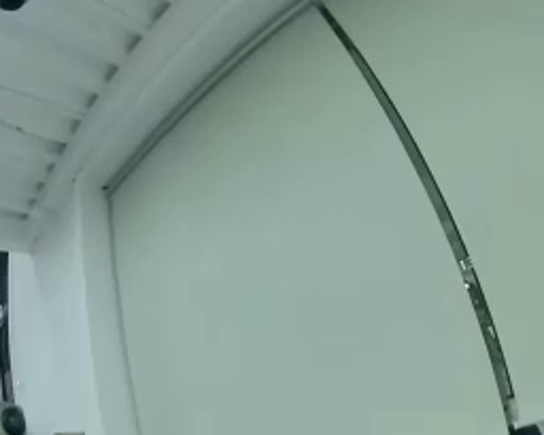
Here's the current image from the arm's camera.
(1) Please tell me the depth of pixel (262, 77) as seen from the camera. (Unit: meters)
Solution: 1.429m
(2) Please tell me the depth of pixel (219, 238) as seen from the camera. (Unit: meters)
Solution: 1.336m
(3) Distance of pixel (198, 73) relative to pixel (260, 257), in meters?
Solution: 1.046m
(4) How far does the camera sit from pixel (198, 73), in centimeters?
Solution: 163.0cm
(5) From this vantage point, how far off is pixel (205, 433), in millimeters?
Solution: 1135mm
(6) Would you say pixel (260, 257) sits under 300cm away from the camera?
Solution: Yes
